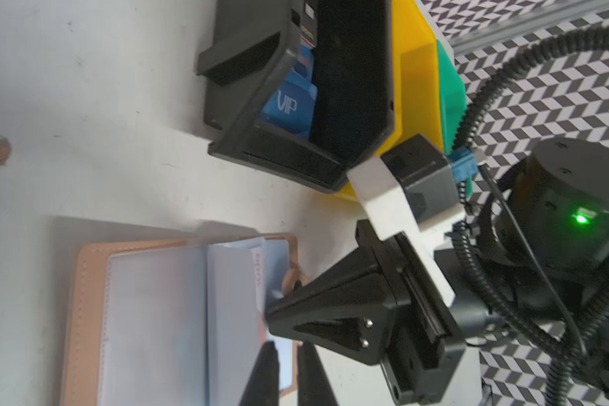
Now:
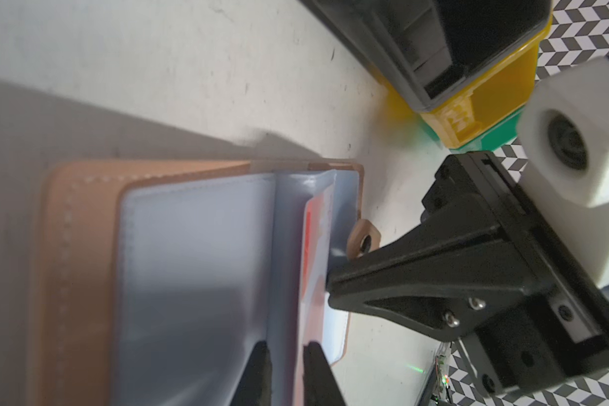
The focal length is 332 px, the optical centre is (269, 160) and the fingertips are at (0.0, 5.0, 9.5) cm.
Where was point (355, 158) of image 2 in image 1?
[290, 231]
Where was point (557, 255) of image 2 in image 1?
[420, 282]
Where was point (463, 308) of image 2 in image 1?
[364, 329]
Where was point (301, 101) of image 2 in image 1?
[230, 200]
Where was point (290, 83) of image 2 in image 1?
[220, 191]
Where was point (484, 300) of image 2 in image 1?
[369, 319]
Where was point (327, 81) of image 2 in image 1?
[253, 185]
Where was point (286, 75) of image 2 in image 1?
[216, 187]
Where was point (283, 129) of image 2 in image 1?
[219, 218]
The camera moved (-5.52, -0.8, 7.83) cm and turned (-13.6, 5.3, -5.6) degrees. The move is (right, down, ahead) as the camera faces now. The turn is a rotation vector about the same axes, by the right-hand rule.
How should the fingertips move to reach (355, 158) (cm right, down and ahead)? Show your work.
Same point in image 1: (290, 231)
Lens distortion: small
Without the rotation = (290, 231) rotated by (13.6, -5.3, 5.6) degrees = (256, 151)
Shift in x = 256 - 355 = -99 px
Pixels from centre = 256 - 269 = -13 px
Depth = (focal length * move right - pixels from centre * move ahead) / shift = (332 * (-5.52) - (-13) * 7.83) / (-99) = (-1832.64 - (-101.79)) / (-99) = -1730.85 / (-99) = 17.5 cm
Right of the camera = (x - centre x) * depth / focal length = (355 - 269) * 17.5 / 332 = 4.5 cm
Down from the camera = (y - centre y) * depth / focal length = (158 - 160) * 17.5 / 332 = -0.1 cm
Offset = (right, down, depth) - fingertips = (4.5, -0.1, 17.5) - (0.0, 5.0, 9.5) = (4.5, -5.1, 8.0) cm
Between the fingers? no
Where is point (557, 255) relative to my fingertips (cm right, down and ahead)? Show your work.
Same point in image 1: (420, 282)
Lens distortion: small
Without the rotation = (420, 282) rotated by (13.6, -5.3, 5.6) degrees = (369, 207)
Shift in x = 369 - 557 = -188 px
Pixels from centre = 369 - 269 = 100 px
Depth = (focal length * move right - pixels from centre * move ahead) / shift = (332 * (-5.52) - 100 * 7.83) / (-188) = (-1832.64 - 783) / (-188) = -2615.64 / (-188) = 13.9 cm
Right of the camera: about 12.1 cm
Down from the camera: about 3.7 cm
Offset = (right, down, depth) - fingertips = (12.1, 3.7, 13.9) - (0.0, 5.0, 9.5) = (12.1, -1.3, 4.4) cm
Between the fingers? no
